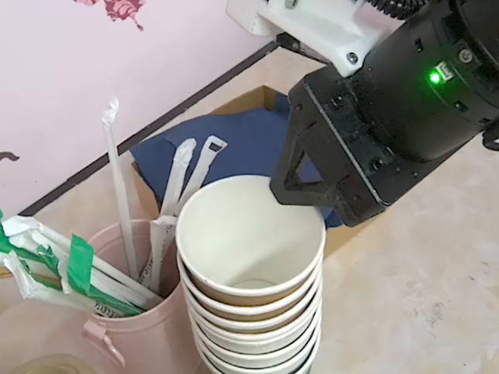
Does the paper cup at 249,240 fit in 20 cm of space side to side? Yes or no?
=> Yes
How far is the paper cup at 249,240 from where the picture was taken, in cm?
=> About 33.0 cm
